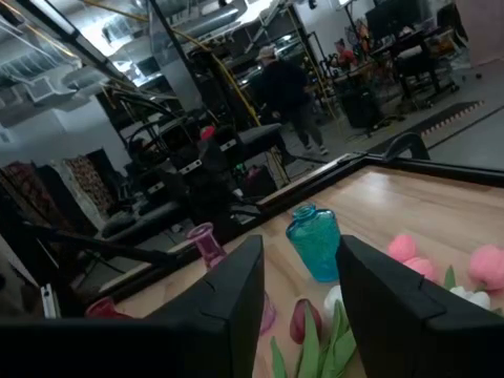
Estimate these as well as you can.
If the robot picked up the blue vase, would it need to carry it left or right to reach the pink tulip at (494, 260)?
right
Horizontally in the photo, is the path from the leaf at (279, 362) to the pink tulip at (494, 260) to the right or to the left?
right
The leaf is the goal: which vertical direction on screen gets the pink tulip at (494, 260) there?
down
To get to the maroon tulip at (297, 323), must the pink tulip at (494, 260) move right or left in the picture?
left
